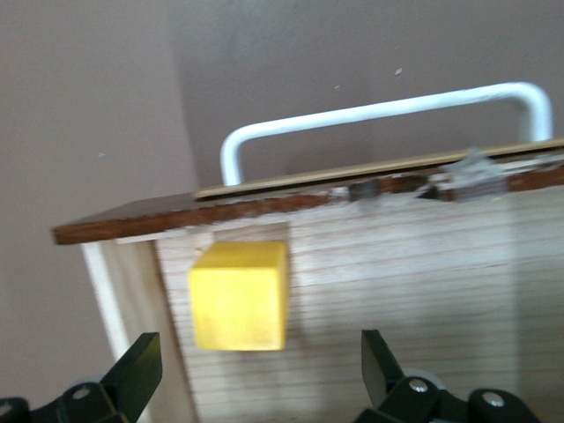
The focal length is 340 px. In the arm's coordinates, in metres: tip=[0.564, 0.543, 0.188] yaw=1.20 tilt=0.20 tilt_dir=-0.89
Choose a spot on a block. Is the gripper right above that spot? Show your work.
Block: at (240, 295)
Going straight down, the gripper lands at: (266, 317)
Error right in the picture: about -0.014 m
Error up in the picture: about 0.012 m
Picture right, in the arm's axes = (cos(yaw), sin(yaw)) = (cos(1.20), sin(1.20)) = (0.362, 0.932)
Picture up, in the arm's axes = (-sin(yaw), cos(yaw)) = (-0.932, 0.362)
Move = error right * picture right + error up * picture up = -0.014 * (0.362, 0.932) + 0.012 * (-0.932, 0.362) = (-0.016, -0.009) m
Goal = tip + move = (0.564, 0.543) + (-0.016, -0.009) = (0.548, 0.534) m
Distance to move = sqrt((-0.016)^2 + (-0.009)^2) = 0.018 m
Lined up (within 0.02 m)? 0.018 < 0.02, so yes
